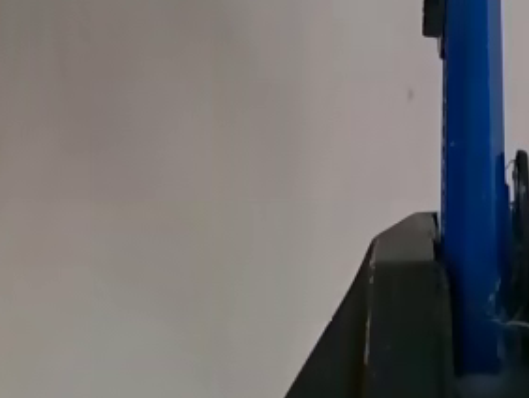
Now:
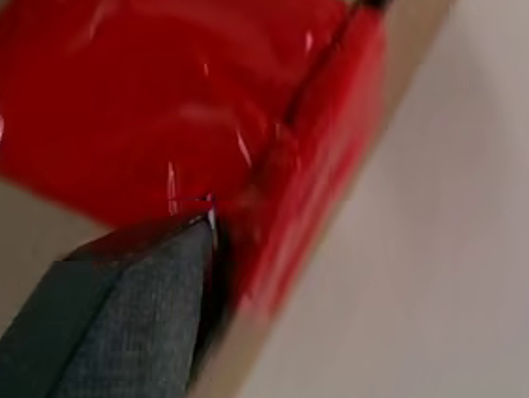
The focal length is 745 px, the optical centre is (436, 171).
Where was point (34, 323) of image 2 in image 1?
on the gripper
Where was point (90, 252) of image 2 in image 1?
on the gripper
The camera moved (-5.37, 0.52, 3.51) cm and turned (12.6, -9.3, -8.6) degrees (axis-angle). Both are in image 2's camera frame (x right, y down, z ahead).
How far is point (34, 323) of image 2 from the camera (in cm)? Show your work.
Same point in image 1: it moves with the camera, so can't triangulate
Estimated depth ~ 6.6 cm
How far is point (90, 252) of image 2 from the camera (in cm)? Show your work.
Same point in image 1: it moves with the camera, so can't triangulate
Estimated depth ~ 7.8 cm
